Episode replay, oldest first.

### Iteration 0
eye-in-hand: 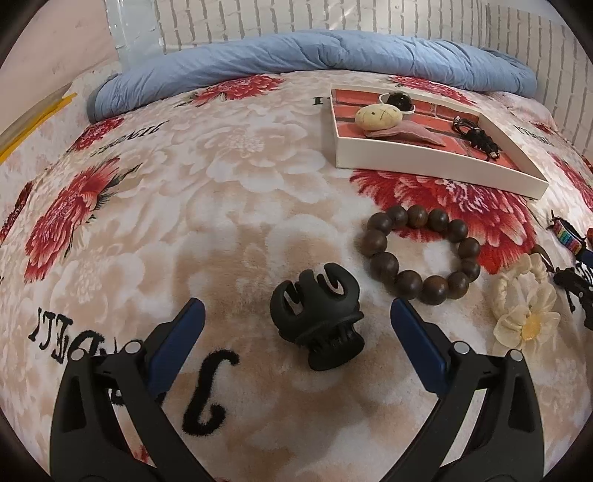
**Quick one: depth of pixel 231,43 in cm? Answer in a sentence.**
The depth is 55.9 centimetres.

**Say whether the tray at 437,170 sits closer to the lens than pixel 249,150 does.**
Yep

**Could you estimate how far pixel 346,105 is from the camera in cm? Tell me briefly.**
Maybe 34.8 centimetres.

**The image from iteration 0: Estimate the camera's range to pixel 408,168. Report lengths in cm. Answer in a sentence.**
It's 20.8 centimetres away.


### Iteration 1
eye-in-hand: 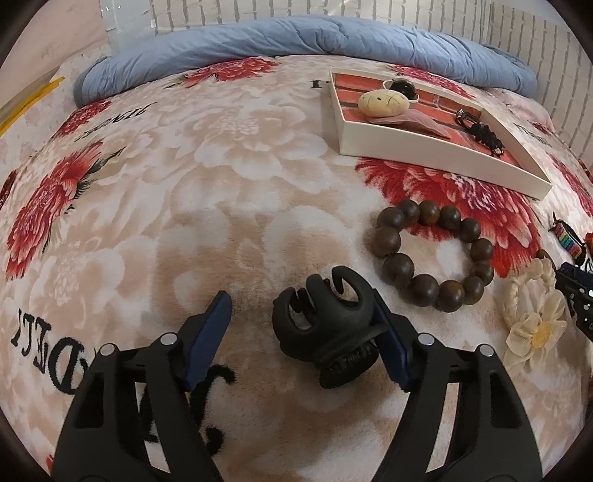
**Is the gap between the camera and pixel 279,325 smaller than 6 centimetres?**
Nope

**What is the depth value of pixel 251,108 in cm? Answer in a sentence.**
It's about 26.6 centimetres away.

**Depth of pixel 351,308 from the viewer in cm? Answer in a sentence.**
It's 8.7 centimetres away.

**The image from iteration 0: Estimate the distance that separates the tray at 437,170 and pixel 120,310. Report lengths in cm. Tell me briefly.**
About 32.0 centimetres apart.

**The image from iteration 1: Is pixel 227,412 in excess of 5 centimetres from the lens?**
Yep

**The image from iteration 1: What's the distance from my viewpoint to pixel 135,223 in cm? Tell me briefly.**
Depth: 15.2 centimetres.

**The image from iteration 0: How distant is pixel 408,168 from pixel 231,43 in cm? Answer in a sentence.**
The distance is about 76.8 centimetres.

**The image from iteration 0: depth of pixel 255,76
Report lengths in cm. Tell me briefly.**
56.4 centimetres or so.

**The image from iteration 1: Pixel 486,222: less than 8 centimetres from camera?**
Nope

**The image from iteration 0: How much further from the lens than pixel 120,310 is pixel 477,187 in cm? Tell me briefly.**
by 7.0 centimetres

